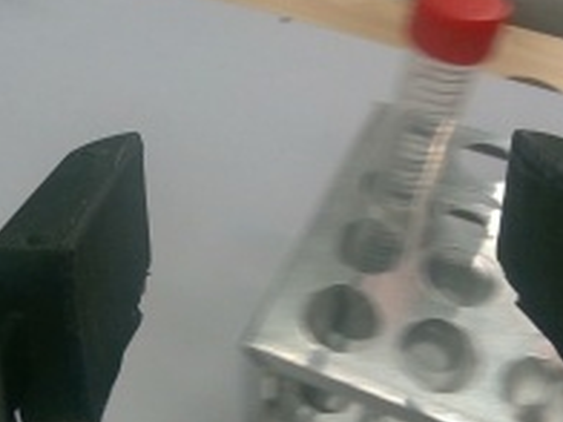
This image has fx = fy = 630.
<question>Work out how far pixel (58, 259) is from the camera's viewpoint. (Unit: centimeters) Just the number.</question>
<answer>7.1</answer>
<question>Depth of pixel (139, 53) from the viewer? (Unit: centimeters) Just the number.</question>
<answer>34.7</answer>
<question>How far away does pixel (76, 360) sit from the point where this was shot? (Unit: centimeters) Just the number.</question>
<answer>7.6</answer>
